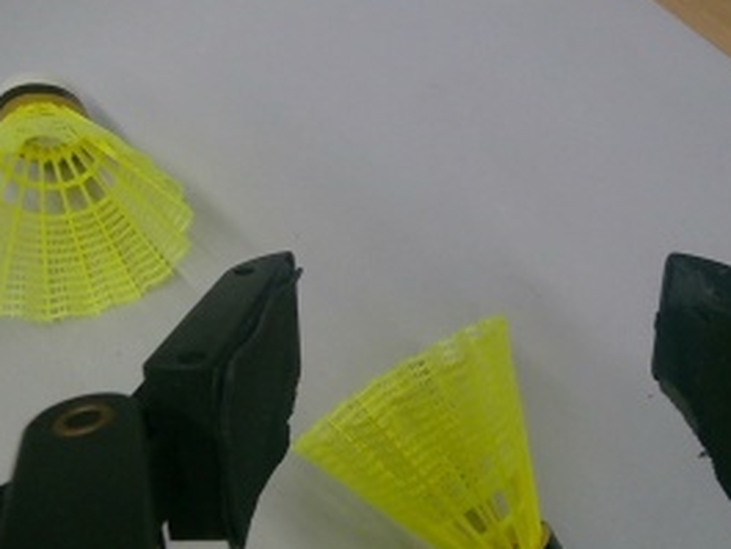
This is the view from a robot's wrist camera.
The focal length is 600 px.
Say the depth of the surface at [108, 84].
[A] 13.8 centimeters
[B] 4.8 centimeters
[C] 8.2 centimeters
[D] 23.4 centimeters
D

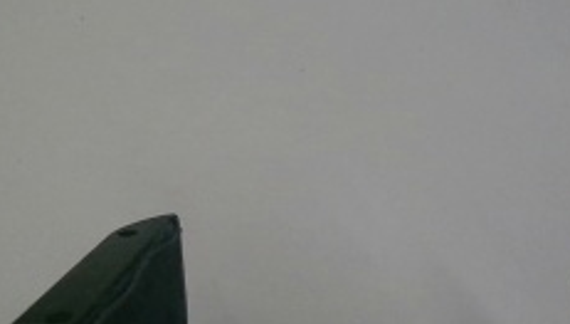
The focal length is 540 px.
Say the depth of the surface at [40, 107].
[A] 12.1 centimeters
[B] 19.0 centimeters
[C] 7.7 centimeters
B

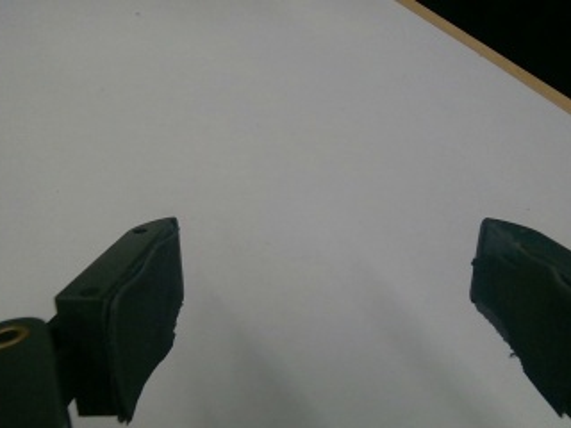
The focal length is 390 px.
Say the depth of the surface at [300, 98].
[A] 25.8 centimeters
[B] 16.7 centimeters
A

